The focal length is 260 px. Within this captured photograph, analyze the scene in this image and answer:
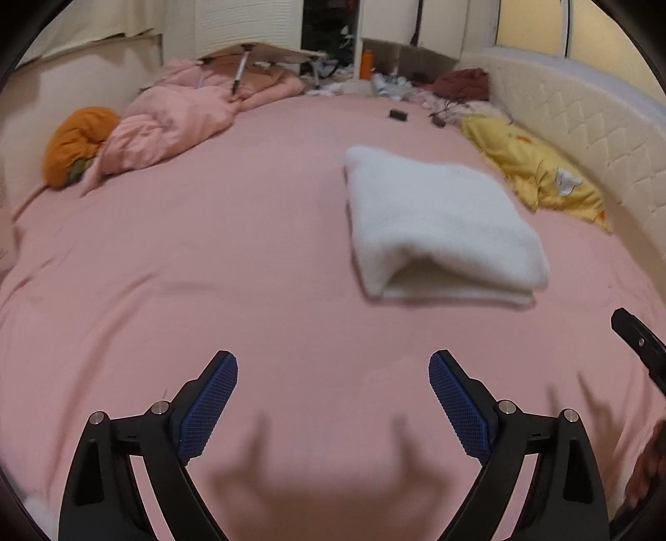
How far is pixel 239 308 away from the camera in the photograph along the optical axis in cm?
23.0

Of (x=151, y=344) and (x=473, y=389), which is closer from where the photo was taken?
(x=473, y=389)

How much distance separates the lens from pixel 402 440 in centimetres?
16.1

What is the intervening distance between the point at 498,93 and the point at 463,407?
1.46 metres

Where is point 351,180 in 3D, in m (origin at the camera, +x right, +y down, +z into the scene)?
(0.024, -0.135, 0.321)

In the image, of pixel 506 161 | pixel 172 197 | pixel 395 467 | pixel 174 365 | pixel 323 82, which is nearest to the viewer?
pixel 395 467

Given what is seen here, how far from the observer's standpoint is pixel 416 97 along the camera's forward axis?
110.4 cm

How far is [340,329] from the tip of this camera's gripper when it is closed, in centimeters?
9.3

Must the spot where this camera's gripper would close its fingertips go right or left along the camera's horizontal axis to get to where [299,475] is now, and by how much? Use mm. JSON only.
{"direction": "left", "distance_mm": 23}

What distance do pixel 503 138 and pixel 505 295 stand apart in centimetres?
60.8

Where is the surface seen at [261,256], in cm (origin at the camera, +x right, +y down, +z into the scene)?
(-8.0, -2.9, 27.9)

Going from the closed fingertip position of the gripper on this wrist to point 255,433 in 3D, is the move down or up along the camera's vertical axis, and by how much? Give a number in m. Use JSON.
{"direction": "down", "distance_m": 0.076}

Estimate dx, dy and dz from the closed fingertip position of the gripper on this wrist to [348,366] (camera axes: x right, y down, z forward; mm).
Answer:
(13, 33, 71)

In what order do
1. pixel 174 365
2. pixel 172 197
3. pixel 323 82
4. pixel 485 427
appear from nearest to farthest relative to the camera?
pixel 485 427 < pixel 174 365 < pixel 172 197 < pixel 323 82

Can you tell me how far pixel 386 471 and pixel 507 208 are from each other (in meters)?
0.33

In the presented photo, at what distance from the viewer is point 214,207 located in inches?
13.48

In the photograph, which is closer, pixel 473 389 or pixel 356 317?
pixel 473 389

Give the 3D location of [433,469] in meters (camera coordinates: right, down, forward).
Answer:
(0.075, 0.140, 0.144)

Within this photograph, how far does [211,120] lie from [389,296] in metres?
0.67

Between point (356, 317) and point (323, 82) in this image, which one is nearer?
point (356, 317)

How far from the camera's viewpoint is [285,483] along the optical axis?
0.14m

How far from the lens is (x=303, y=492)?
5.24 inches

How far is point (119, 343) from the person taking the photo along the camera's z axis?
18.9cm

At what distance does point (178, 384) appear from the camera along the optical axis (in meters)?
0.18

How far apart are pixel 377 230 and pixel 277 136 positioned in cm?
49.7

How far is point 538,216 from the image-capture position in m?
0.41

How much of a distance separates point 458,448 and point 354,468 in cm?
8.4
